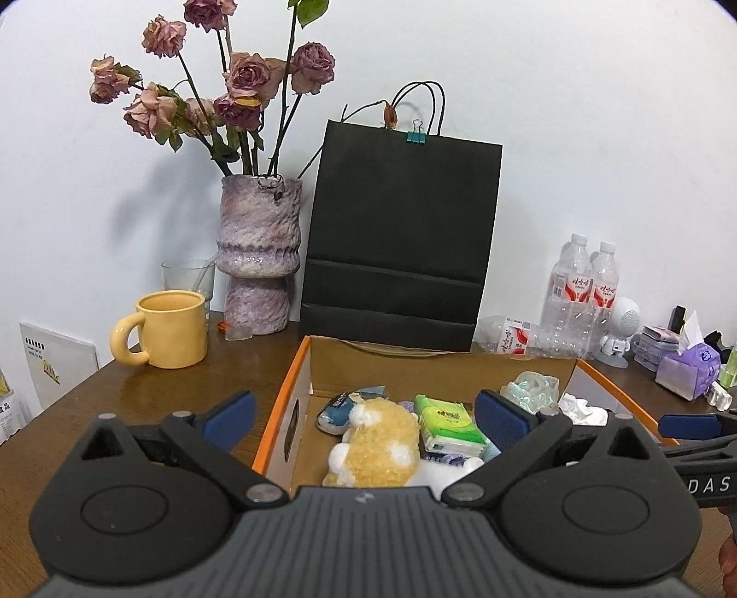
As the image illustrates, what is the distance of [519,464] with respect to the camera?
0.068 meters

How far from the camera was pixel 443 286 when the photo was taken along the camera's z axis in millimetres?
478

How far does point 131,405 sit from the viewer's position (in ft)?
0.960

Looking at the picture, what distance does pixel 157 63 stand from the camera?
0.488 metres

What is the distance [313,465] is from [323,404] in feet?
0.313

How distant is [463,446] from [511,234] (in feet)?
1.444

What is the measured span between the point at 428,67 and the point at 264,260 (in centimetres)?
43.7

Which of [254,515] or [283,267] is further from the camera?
[283,267]

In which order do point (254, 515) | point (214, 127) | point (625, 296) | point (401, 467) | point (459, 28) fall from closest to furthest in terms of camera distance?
point (254, 515) → point (401, 467) → point (214, 127) → point (459, 28) → point (625, 296)

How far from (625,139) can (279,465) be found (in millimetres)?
794

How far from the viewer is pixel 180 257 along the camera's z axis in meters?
0.606

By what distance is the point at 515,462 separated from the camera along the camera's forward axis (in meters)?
0.069

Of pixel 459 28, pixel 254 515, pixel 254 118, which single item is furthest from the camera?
pixel 459 28

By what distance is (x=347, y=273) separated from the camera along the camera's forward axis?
47.9 cm

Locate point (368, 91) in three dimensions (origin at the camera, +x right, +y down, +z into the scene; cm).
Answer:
(0.3, -37.5, 50.8)

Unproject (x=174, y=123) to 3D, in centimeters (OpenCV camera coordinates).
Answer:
(-25.8, -25.0, 36.0)

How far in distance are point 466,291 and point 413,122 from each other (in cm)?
30.3

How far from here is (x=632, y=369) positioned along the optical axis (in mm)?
538

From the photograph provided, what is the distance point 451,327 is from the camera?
1.616 feet

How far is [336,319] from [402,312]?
95 millimetres

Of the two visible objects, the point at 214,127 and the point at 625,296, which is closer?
the point at 214,127

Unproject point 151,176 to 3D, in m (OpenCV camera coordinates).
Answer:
(-0.438, -0.269, 0.564)

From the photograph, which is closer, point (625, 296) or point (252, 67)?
point (252, 67)
